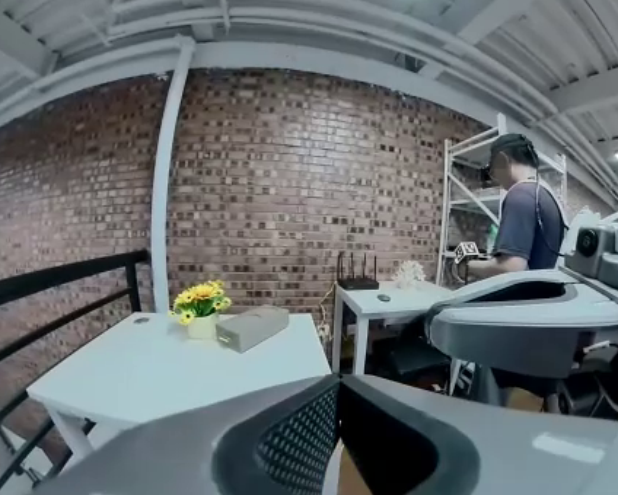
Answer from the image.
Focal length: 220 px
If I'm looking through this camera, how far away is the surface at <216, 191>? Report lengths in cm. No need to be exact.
150
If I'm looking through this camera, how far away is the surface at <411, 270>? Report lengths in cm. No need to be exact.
136
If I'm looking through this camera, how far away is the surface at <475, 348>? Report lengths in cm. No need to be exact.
8
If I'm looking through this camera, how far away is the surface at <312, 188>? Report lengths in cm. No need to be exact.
157
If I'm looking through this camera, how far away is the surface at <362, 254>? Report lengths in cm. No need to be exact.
164
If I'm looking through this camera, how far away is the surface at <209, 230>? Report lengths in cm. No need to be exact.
151
